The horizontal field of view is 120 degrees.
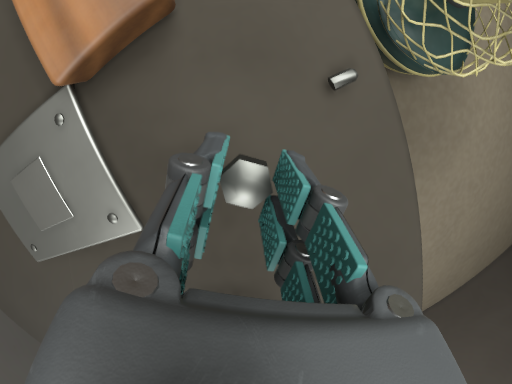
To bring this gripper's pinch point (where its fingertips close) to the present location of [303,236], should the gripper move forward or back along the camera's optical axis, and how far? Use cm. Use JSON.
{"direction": "back", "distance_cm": 3.1}

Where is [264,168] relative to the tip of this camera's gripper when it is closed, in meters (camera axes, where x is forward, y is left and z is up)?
(0.003, -0.010, 0.015)

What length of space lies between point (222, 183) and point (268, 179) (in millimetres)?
26

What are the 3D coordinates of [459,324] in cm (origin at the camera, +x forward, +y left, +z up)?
(145.8, -188.2, -122.5)

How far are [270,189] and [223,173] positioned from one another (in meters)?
0.028

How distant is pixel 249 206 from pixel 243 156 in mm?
29

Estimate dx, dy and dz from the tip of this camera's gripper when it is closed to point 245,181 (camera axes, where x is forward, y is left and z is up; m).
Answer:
(0.002, 0.000, 0.008)

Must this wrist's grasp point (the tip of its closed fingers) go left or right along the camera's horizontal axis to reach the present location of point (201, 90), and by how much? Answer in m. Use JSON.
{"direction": "left", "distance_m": 0.037}

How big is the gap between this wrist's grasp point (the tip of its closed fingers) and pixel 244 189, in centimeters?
0.5

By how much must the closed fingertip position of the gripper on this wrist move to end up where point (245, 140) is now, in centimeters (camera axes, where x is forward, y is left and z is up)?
(6.7, 0.3, 4.4)

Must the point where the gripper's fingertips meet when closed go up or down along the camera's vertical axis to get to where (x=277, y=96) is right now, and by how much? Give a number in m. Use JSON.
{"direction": "up", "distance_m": 0.077}

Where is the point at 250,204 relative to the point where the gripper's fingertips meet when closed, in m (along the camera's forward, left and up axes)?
(0.011, -0.002, -0.005)

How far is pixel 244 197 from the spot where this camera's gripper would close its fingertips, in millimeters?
7

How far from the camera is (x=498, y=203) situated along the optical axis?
1249 mm

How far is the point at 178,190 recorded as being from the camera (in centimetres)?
6.7

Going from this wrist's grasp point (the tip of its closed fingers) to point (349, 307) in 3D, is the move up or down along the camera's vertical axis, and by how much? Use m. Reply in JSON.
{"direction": "down", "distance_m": 0.024}

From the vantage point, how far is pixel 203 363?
0.084 feet

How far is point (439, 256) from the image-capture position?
1.423 m

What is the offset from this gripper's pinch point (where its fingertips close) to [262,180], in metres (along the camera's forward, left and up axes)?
(0.004, -0.009, 0.008)

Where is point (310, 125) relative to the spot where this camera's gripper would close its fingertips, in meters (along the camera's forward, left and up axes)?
(0.064, -0.050, 0.057)
